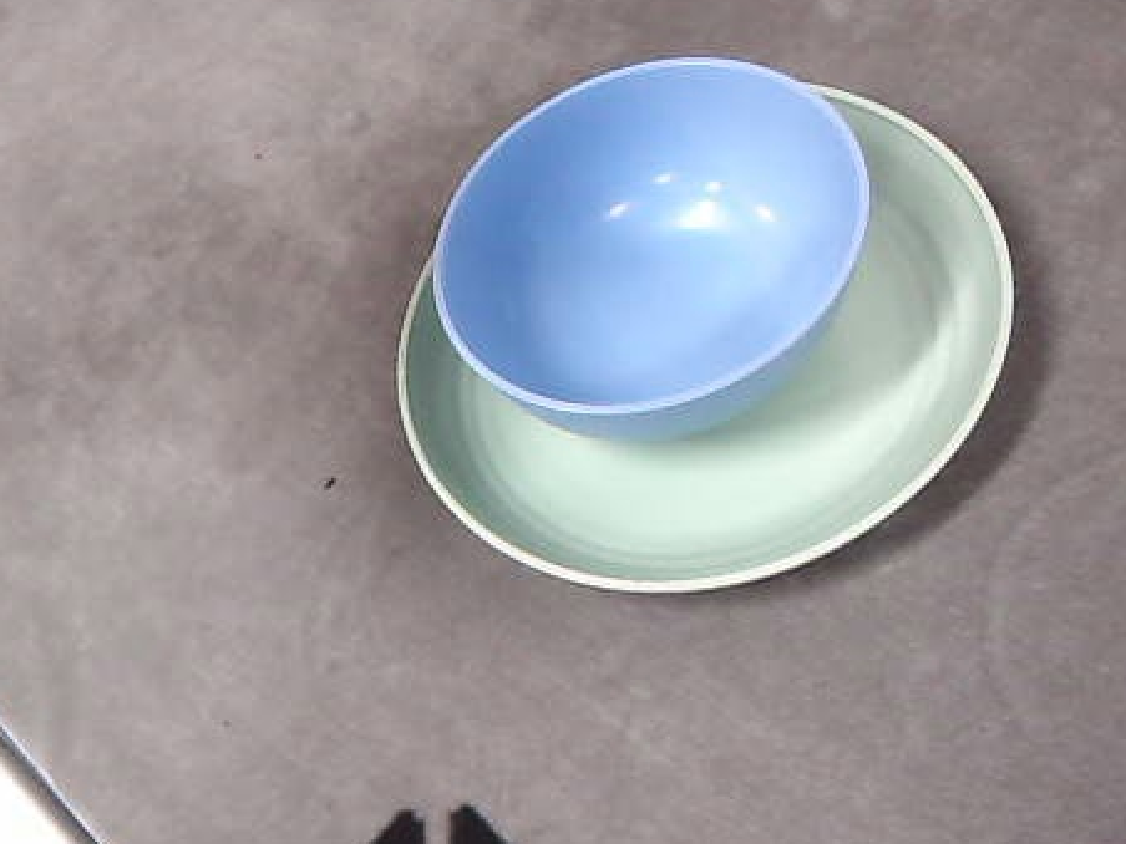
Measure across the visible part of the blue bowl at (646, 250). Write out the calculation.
Physical size: about 13.4 cm
Edge pixels: (536, 413), (766, 67)
Size in the image = sqrt((766 - 536)^2 + (413 - 67)^2) = 415 px
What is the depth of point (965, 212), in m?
0.359
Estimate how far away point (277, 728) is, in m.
0.394
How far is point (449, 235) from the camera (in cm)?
37.8
